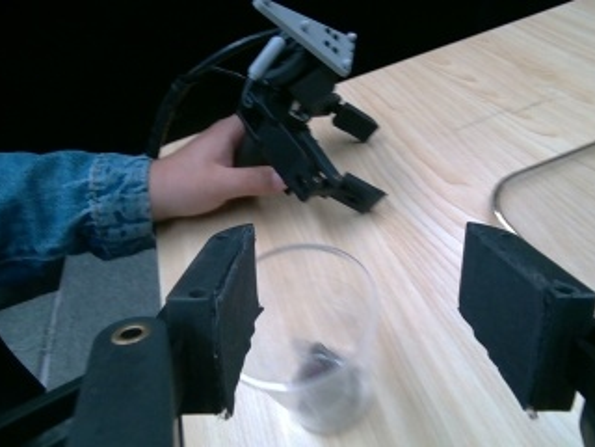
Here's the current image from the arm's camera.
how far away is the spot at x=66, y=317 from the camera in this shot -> around 120.7 centimetres
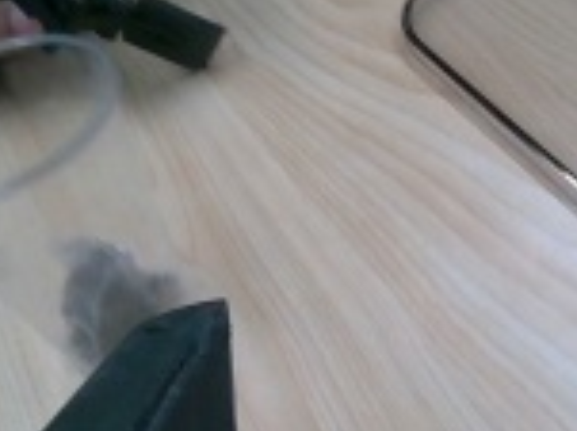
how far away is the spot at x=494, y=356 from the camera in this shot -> around 24.8 centimetres
